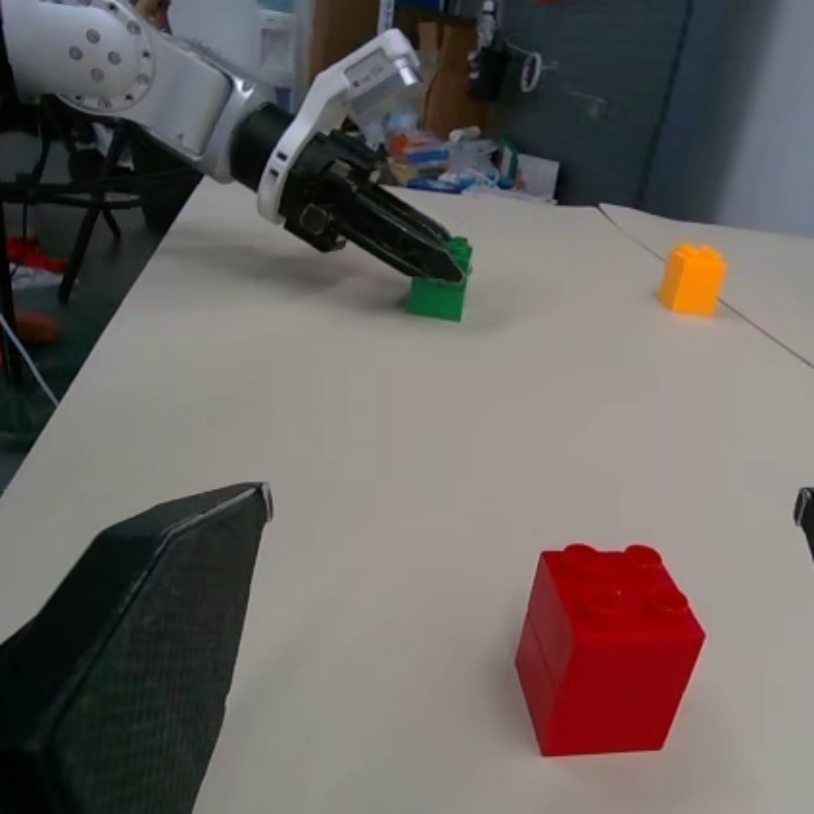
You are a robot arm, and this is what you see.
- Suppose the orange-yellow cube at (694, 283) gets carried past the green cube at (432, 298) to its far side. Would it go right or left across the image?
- left
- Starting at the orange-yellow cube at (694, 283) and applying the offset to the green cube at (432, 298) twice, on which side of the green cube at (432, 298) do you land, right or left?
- left
